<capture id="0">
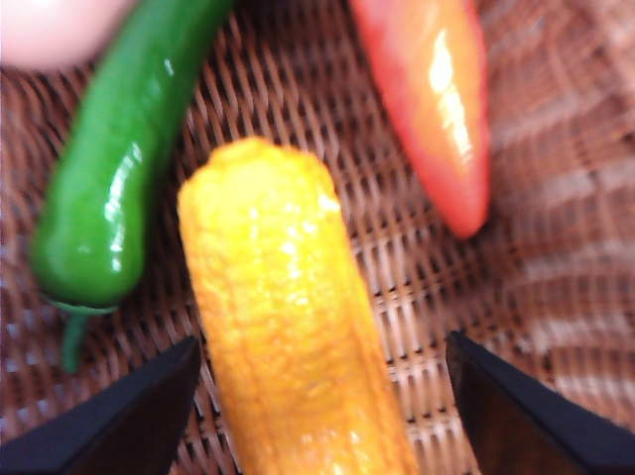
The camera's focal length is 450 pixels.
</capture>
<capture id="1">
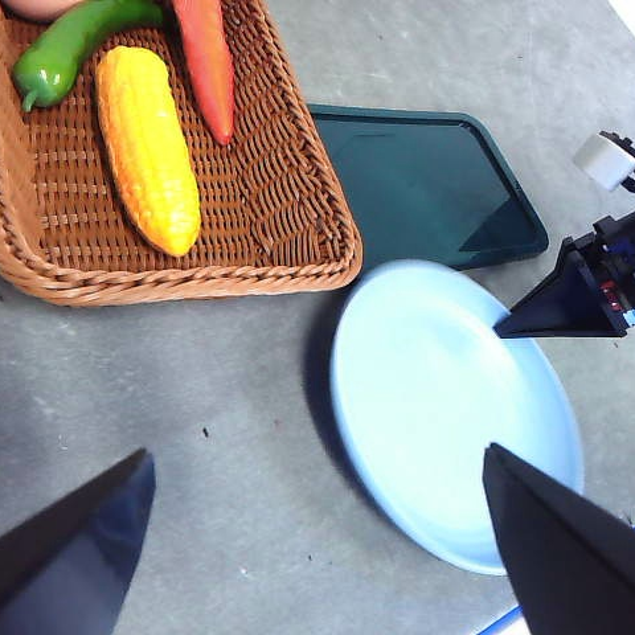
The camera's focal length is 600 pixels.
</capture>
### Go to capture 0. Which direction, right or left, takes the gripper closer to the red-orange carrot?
right

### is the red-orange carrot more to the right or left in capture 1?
left

